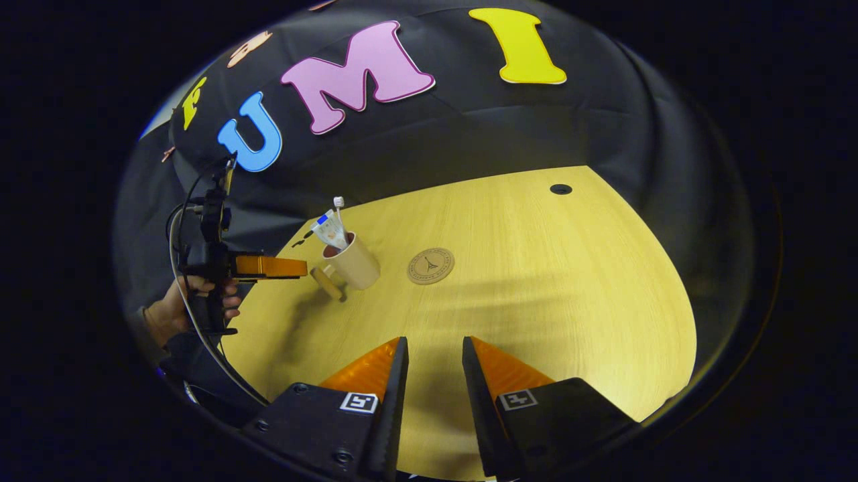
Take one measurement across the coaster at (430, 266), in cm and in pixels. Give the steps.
True span ≈ 9.1 cm
Edge pixels: (409, 276), (453, 255)
Span in pixels = √((453 - 409)² + (276 - 255)²) = 49 px
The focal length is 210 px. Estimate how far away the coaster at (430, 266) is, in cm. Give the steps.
Distance = focal length · true span / span in pixels = 210 · 9.1 / 49 = 39.0 cm
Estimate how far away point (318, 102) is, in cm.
38.4
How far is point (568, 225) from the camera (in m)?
0.330
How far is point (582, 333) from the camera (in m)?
0.187
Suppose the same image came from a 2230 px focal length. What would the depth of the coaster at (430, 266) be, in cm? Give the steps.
Distance = focal length · true span / span in pixels = 2230 · 9.1 / 49 = 414.1 cm
